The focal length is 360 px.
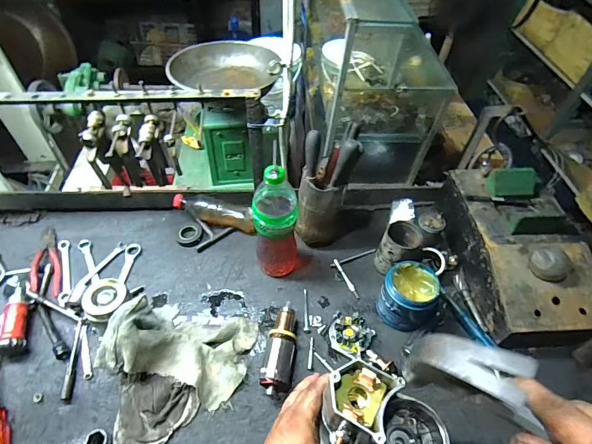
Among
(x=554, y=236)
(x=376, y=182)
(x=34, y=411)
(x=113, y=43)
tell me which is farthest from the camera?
(x=113, y=43)

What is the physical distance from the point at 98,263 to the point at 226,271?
0.901ft

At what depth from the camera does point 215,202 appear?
0.799 metres

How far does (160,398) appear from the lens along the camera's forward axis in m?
0.578

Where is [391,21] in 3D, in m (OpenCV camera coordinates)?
(0.158, -0.337, 0.619)

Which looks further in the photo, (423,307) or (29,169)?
(29,169)

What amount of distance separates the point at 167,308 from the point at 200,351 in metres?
0.129

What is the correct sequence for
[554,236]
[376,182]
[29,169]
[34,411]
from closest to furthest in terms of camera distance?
[34,411] → [554,236] → [376,182] → [29,169]

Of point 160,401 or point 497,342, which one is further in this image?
point 497,342

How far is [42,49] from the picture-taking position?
2202mm

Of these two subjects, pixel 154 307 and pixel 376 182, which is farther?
pixel 376 182

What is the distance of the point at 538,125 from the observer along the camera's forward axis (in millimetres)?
1800

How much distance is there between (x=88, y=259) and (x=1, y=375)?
0.251 metres

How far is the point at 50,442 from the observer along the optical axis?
1.807ft

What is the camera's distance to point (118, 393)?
59.8cm

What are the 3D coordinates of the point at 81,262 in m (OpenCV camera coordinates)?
(-0.463, 0.087, 0.755)

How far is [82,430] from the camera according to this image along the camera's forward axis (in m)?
0.564

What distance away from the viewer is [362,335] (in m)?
0.647

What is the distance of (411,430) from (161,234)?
0.614 metres

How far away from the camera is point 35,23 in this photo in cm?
217.2

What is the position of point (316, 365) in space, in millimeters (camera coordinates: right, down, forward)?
(35, 250, 636)

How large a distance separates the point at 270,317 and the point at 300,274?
112 mm

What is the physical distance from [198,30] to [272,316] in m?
2.410
